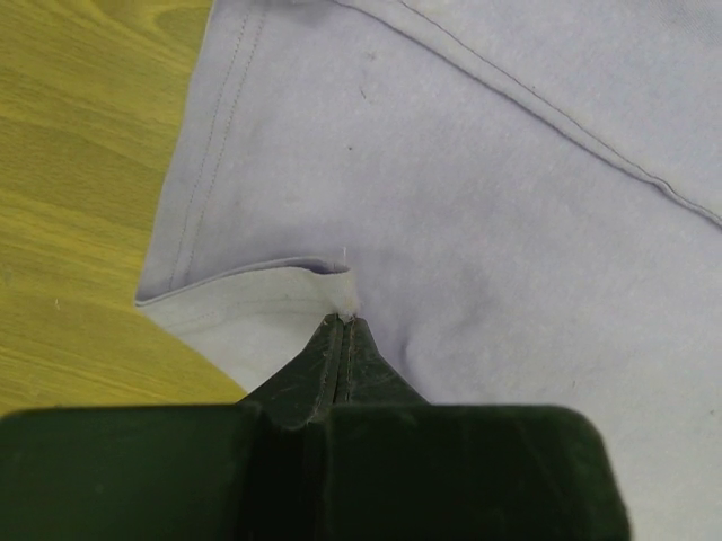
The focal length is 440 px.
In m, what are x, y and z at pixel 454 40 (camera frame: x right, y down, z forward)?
(0.037, -0.098, 0.181)

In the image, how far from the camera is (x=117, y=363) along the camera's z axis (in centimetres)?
22.1

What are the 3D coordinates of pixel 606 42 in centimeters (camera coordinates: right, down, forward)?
(10.0, -9.7, 18.0)

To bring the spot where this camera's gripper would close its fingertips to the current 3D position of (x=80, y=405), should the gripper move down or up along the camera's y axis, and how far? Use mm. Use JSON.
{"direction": "down", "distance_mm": 53}

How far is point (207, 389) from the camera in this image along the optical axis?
0.224 meters

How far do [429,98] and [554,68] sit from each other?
2.10 inches

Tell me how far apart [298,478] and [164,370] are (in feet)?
0.634

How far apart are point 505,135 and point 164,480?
193mm

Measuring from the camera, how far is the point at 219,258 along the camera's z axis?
205 mm

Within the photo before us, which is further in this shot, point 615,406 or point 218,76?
point 615,406

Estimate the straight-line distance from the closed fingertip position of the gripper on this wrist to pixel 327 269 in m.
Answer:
0.052

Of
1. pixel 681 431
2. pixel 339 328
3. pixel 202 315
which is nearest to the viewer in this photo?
pixel 339 328

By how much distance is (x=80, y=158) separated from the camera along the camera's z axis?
0.195 meters

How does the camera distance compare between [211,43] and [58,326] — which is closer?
[211,43]

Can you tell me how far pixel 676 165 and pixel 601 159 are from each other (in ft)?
0.108

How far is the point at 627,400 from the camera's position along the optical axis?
222 mm

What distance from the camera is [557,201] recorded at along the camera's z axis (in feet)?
0.649

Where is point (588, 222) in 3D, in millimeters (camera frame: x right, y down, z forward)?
(102, -25, 200)

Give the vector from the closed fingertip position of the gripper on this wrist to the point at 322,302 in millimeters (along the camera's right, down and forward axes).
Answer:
(-13, -5, 45)

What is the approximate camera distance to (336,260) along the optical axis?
0.654ft

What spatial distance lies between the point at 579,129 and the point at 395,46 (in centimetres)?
8.6

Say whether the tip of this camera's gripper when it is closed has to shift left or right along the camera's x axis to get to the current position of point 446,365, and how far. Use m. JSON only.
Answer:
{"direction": "right", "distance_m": 0.047}

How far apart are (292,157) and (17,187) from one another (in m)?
0.127

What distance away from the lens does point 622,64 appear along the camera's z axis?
18.2 centimetres

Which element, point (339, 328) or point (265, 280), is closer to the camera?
point (339, 328)

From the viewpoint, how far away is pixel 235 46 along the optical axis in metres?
0.182

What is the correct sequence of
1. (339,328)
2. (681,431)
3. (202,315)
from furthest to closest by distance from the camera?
(681,431)
(202,315)
(339,328)
